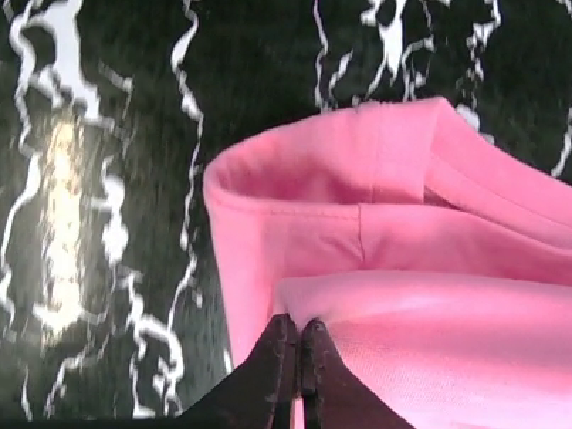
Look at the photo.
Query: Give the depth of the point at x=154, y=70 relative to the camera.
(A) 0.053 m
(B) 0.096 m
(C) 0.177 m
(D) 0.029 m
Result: (C)
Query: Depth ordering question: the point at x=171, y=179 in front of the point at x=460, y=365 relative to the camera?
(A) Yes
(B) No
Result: (B)
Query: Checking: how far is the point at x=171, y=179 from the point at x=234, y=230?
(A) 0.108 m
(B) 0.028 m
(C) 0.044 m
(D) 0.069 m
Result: (B)
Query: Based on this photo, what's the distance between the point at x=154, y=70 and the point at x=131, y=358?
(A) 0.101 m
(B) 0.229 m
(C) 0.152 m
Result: (A)
